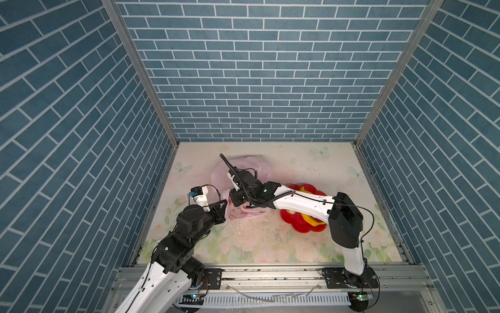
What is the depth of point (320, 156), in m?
1.174
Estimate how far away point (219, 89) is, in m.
0.984
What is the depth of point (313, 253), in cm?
82.3
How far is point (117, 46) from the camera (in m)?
0.769
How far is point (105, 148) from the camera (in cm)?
69.8
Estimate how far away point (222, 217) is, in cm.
63.3
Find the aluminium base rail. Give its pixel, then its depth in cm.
(299, 282), 75.1 cm
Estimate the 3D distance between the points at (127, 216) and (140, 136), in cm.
36.6
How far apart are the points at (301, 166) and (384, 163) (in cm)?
43.1
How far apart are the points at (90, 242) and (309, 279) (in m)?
0.799
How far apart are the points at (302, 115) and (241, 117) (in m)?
0.358
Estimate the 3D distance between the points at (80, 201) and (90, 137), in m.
0.208
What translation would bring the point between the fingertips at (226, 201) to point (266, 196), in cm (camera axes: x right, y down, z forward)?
14.7, -4.2, -11.3
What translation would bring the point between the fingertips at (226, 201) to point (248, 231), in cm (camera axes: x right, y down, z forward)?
7.5, 16.6, 13.9
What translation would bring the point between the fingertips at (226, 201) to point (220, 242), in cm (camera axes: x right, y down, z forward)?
-4.5, 20.2, 11.0
